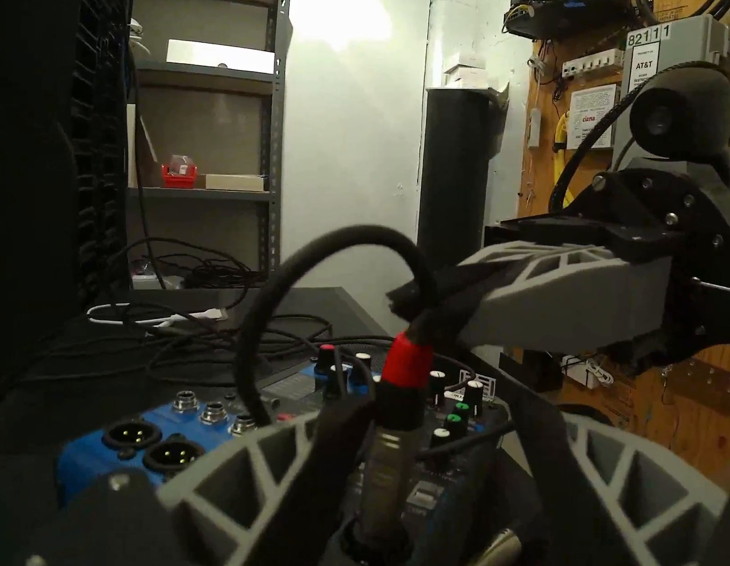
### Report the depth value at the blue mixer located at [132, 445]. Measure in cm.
17.3

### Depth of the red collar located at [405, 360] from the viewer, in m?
0.119

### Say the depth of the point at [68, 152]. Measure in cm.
48.3

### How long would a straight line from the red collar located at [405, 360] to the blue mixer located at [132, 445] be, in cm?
12.4

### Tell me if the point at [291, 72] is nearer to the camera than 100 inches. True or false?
true

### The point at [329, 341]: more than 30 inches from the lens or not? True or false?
false

